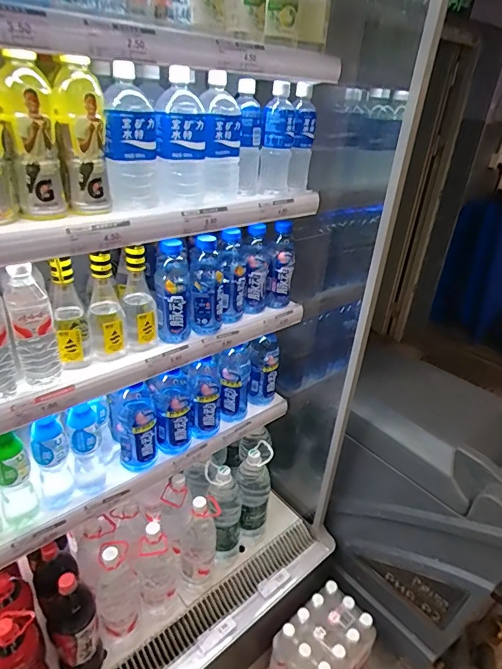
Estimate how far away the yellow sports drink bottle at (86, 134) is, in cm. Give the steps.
Edge pixels: (73, 55), (89, 215)
Actual size ≈ 24.0 cm
Apparent size = √((89 - 73)² + (215 - 55)²) = 161 px
Focal length ≈ 430 px
Distance from the camera = focal length × actual size / apparent size = 430 × 24.0 / 161 = 64.1 cm
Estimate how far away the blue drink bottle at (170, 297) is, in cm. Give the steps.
Edge pixels: (169, 239), (175, 343)
Actual size ≈ 21.2 cm
Apparent size = √((175 - 169)² + (343 - 239)²) = 104 px
Distance from the camera = focal length × actual size / apparent size = 430 × 21.2 / 104 = 87.7 cm
